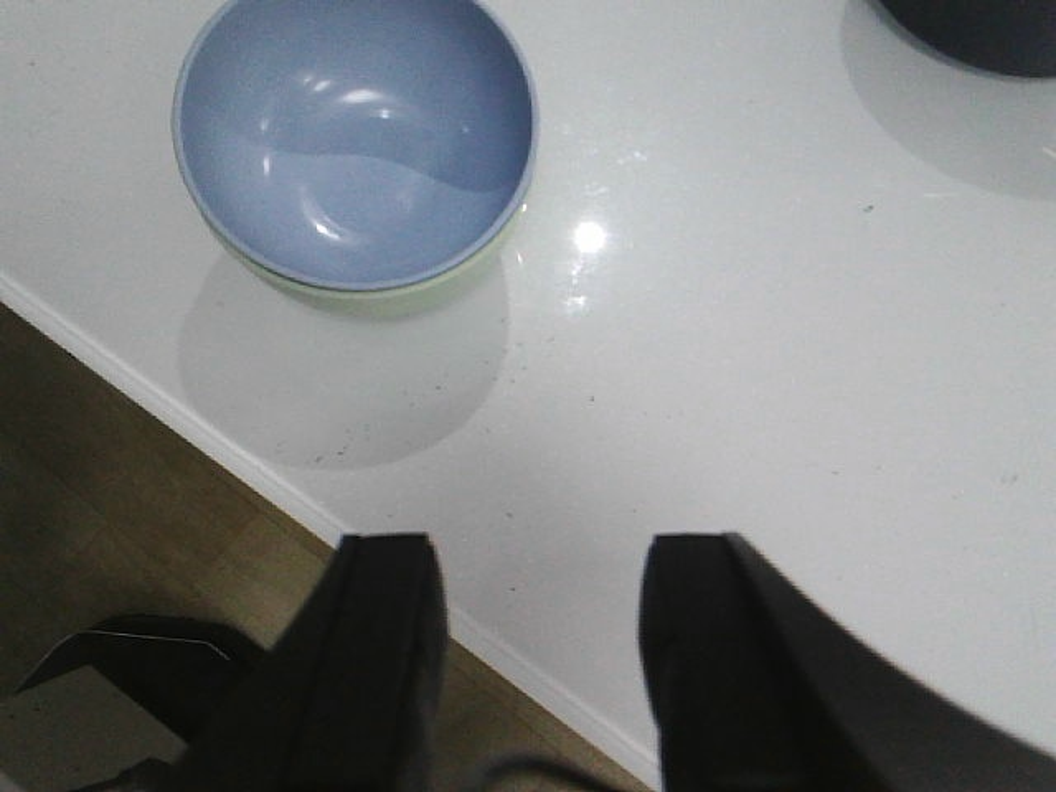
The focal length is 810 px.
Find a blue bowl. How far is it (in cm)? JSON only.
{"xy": [353, 136], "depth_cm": 36.0}
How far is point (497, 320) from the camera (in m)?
0.361
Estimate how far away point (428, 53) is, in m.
0.348
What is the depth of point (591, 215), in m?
0.385
